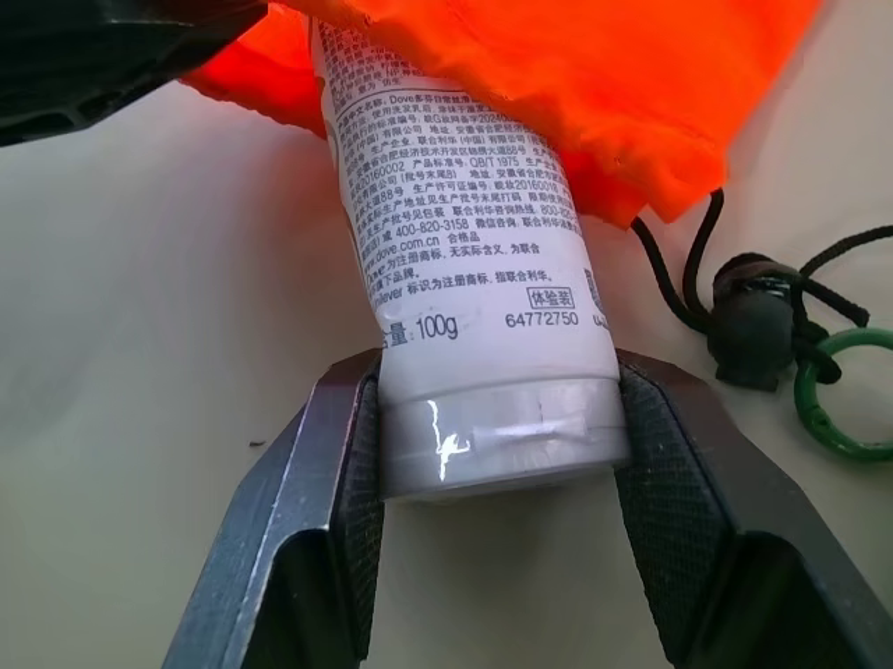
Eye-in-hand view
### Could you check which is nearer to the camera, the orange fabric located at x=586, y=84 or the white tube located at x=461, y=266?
Going with the white tube.

